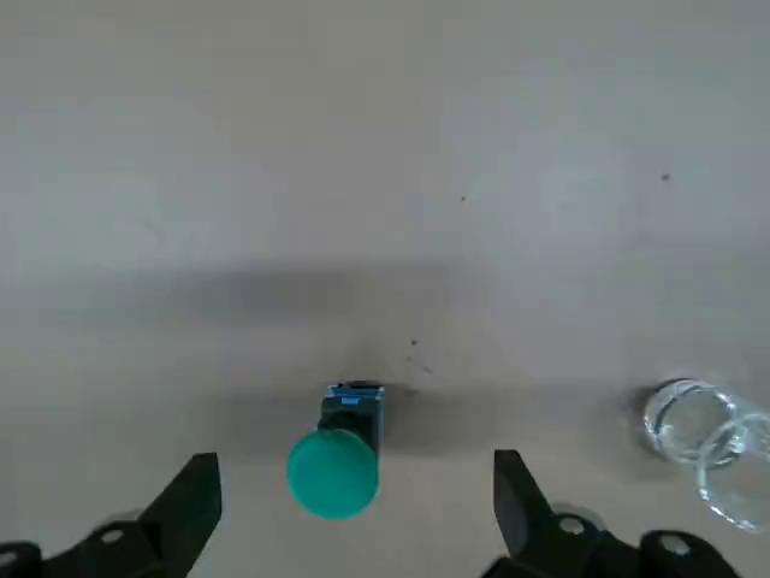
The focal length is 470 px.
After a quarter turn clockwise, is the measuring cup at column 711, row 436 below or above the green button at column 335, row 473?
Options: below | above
below
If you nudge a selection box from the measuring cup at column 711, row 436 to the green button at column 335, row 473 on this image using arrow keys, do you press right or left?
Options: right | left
left
